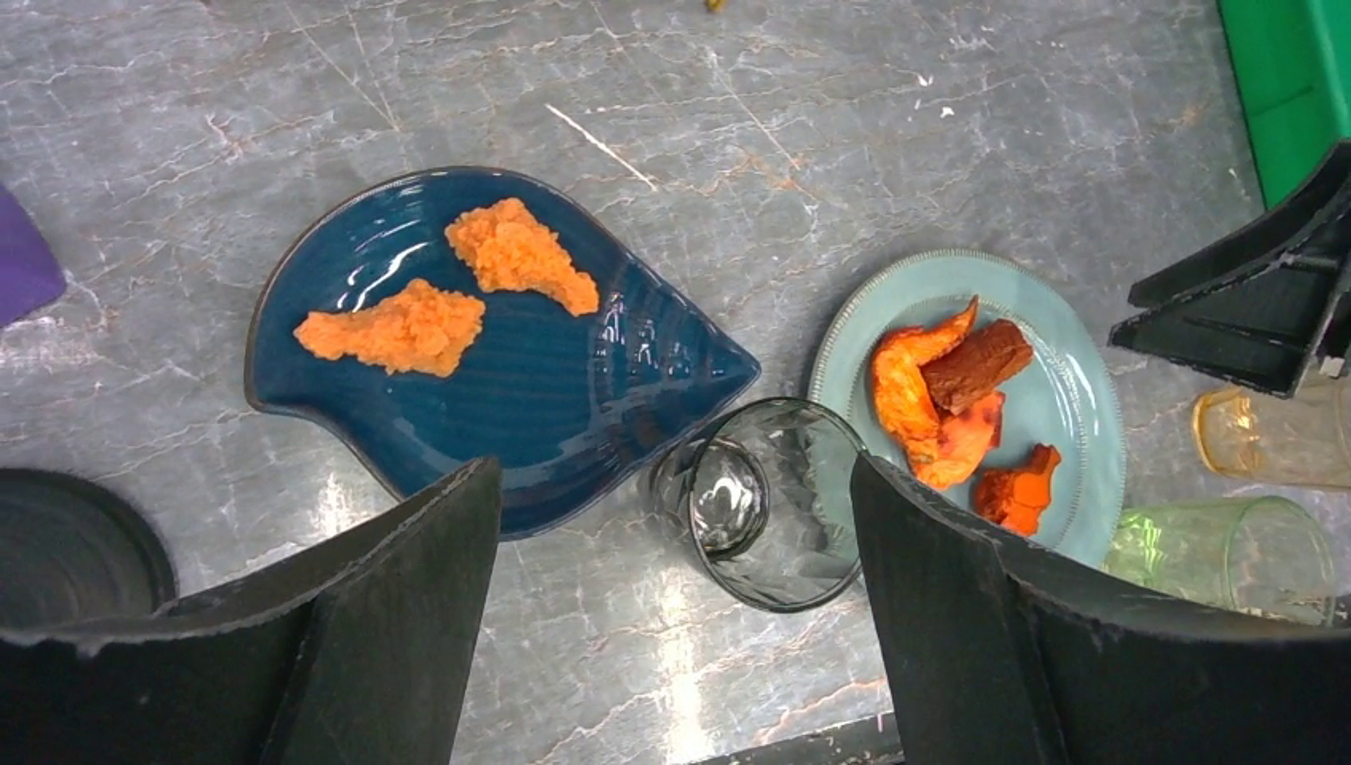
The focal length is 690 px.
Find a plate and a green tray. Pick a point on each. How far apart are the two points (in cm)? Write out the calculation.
Plate: at (569, 397), depth ≈ 32.1 cm
Green tray: at (1288, 35), depth ≈ 49.9 cm
Difference in the image plane ≈ 56.0 cm
Depth difference = 49.9 - 32.1 = 17.8 cm
Distance = √(difference in the image plane² + depth difference²) = √(56.0² + 17.8²) = 58.8 cm
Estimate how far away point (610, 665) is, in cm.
32.5
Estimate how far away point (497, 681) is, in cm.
30.8
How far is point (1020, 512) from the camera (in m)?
0.373
